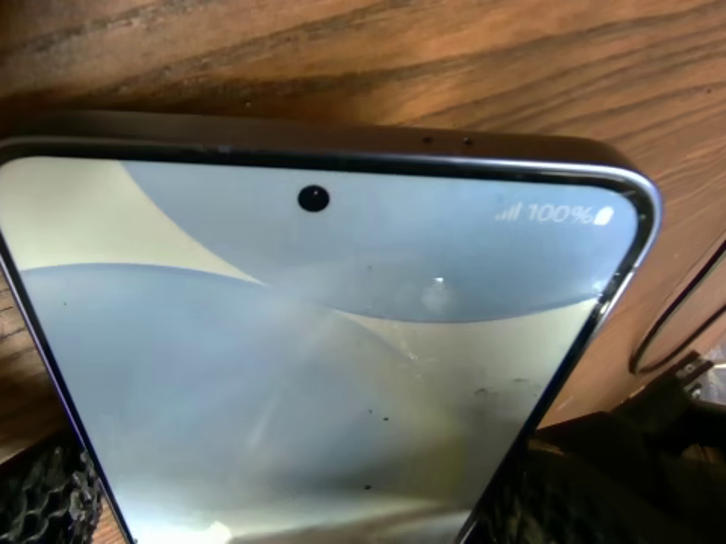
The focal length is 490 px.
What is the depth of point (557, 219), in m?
0.057
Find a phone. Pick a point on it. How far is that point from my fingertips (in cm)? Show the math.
Where the fingertips would meet: pixel (295, 447), depth ≈ 9.5 cm
Phone: pixel (318, 295), depth ≈ 6.4 cm
Forward = object depth - fingertip depth = 6.4 - 9.5 = -3.1 cm
Right of the fingertips ≈ 0.3 cm
Down from the fingertips ≈ -3.1 cm
Distance = sqrt(forward^2 + right^2 + down^2) = sqrt((-3.1)^2 + 0.3^2 + (-3.1)^2) = 4.4 cm
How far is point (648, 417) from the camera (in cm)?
41.8
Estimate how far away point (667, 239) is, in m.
0.218
